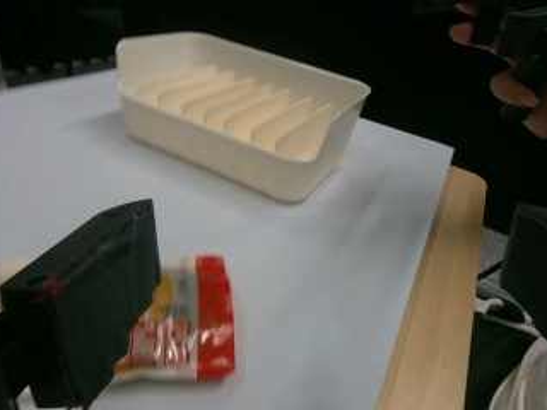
What's the camera depth reading for the surface at column 429, row 328? I need it in millimetres. A rough figure will do. Answer in JSON.
=> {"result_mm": 272}
At what distance from the camera does the surface at column 431, row 332 appear? I need it in millimetres. A rough figure will do. Answer in JSON.
=> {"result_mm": 269}
Which is farther out, the surface at column 269, row 310 or the surface at column 305, row 87? Answer in JSON.
=> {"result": "surface at column 305, row 87"}
Range to the surface at column 267, row 130? I need it in millimetres. A rough figure will do. Answer in JSON.
=> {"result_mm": 339}
Estimate the distance that separates the surface at column 269, row 310 and the surface at column 305, row 87. I need it in millimetres. A rough figure will do. Answer in JSON.
=> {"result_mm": 265}
